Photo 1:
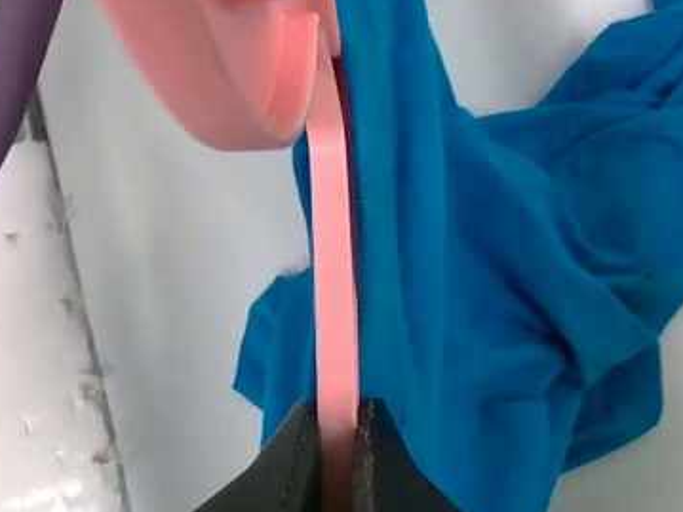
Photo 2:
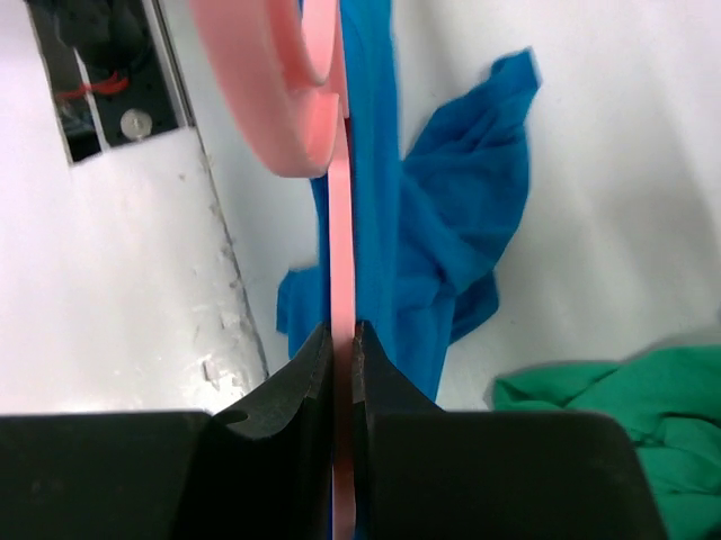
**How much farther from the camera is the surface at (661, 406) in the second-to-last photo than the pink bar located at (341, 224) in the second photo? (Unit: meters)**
0.234 m.

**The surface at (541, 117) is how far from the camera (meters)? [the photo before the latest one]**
Roughly 0.385 m.

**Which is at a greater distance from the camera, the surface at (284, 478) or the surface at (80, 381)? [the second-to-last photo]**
The surface at (80, 381).

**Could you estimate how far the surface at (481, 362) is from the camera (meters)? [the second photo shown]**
Roughly 0.428 m.

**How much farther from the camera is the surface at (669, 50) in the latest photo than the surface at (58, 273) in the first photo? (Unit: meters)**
0.083 m.

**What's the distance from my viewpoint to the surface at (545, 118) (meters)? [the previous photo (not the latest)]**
Roughly 0.384 m.

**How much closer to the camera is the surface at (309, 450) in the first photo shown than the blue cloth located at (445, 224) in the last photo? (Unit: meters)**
0.309 m.

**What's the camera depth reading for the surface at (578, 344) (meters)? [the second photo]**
Roughly 0.432 m.

